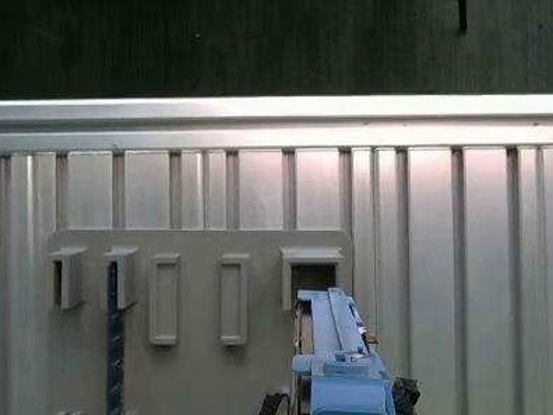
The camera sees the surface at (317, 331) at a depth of 19.9 centimeters.
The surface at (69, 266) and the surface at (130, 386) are 9.3 centimeters apart.
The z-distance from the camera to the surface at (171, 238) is 38.0 centimeters.
